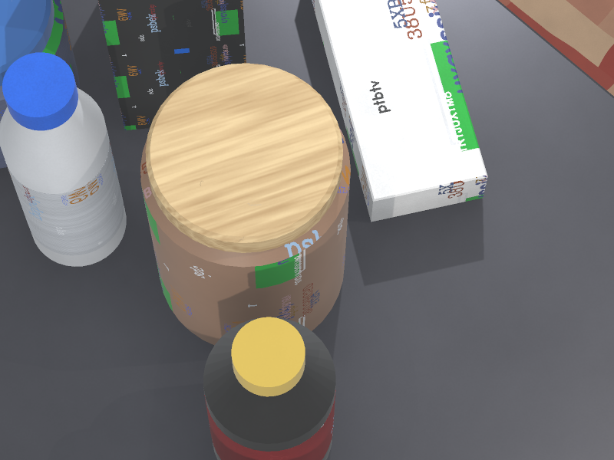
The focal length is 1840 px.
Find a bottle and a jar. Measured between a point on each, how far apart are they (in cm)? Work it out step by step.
Bottle: at (270, 392), depth ≈ 75.0 cm
Jar: at (246, 199), depth ≈ 75.6 cm
Difference in the image plane ≈ 7.9 cm
Depth difference = 75.6 − 75.0 = 0.6 cm
Distance = √(difference in the image plane² + depth difference²) = √(7.9² + 0.6²) = 7.9 cm
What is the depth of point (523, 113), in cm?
92.5
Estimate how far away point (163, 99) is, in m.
0.892
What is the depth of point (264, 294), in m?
0.798
